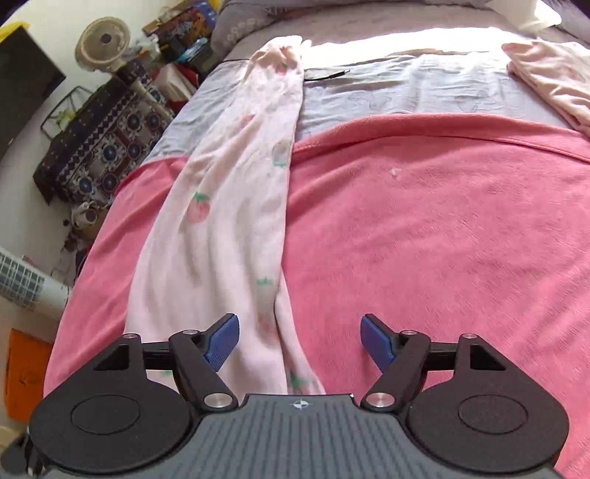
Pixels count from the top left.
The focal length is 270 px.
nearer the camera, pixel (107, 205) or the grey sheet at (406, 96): the grey sheet at (406, 96)
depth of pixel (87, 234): 97 centimetres
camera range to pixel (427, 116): 22 centimetres
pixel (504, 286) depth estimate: 15 centimetres
